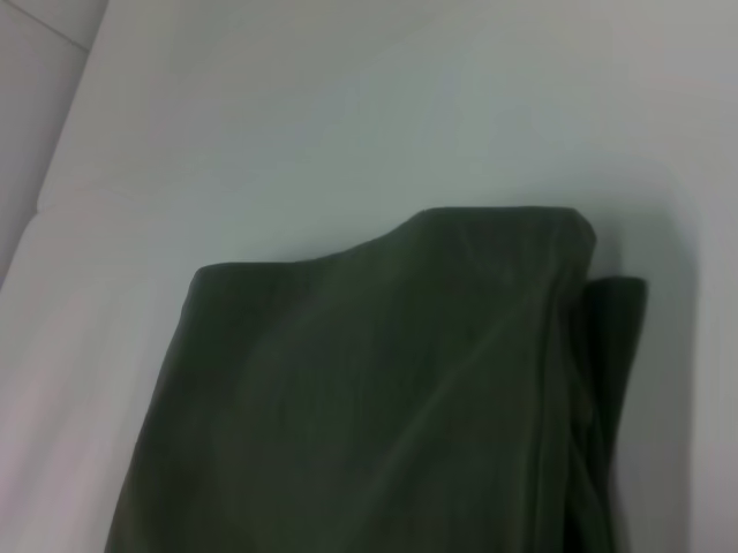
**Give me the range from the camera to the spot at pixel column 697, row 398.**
0.209 m

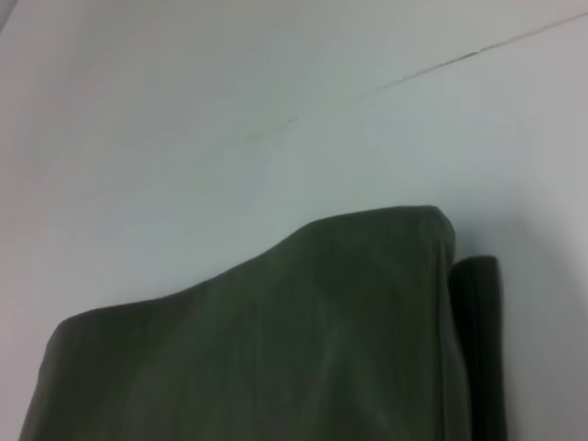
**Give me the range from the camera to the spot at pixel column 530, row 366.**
0.217 m

